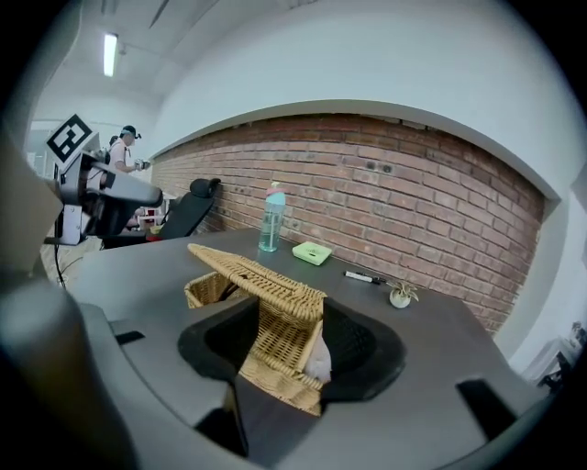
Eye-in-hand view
Input: Which sits closer to the camera, the point at <363, 272> or the point at <210, 127>, in this frame? Answer in a sentence.
Output: It looks like the point at <363, 272> is nearer.
Input: how far away is the point at <244, 219> from the camera in this shot
Tell me briefly.
Output: Around 89.8 cm.
Input: Please tell me whether the point at <315, 163> or the point at <235, 136> is farther from the camera. Tell me briefly.
Output: The point at <235, 136>, by depth.
Input: Tell me the distance between the camera and the point at <391, 199>. Tell me briefly.
Output: Estimated at 50.6 cm.
Input: Can you tell how far the point at <173, 220> is from the camera? Answer in a sentence.
Output: Its depth is about 87.9 cm.
